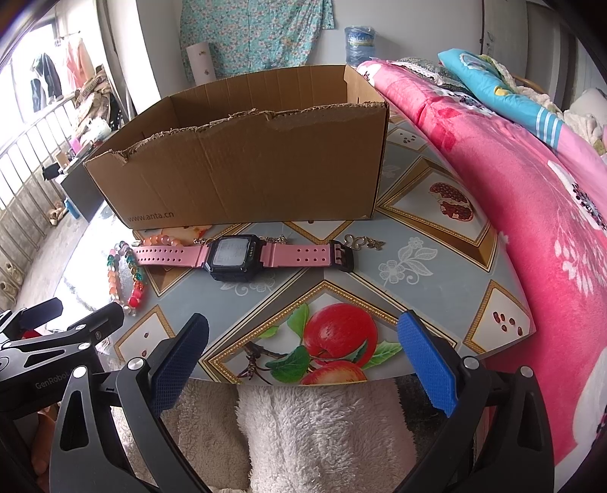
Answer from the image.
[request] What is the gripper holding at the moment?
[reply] Nothing, its jaws are open.
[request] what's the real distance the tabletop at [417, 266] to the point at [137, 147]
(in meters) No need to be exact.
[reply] 0.26
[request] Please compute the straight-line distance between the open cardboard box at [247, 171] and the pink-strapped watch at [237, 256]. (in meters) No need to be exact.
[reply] 0.07
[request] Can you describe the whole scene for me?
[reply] A patterned table with fruit pictures stands in a room, holding a cardboard box and a few accessories. Bright pink bedding lies to the right, and a railing with clothes hanging beyond it is on the left. The open jaws of a gripper reach in from the bottom of the view.
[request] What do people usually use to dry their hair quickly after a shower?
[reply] A hair dryer
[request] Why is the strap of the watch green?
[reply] The watch strap is actually pink, not green.
